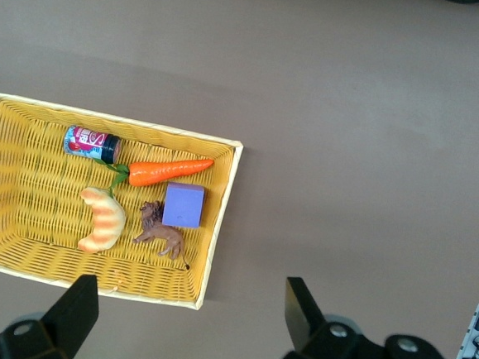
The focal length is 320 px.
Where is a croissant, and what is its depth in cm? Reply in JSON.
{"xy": [108, 213], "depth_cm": 52.9}
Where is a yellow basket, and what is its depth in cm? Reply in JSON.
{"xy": [33, 216], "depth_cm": 56.3}
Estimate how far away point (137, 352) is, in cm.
60.4
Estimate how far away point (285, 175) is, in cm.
57.0
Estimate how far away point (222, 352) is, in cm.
61.0
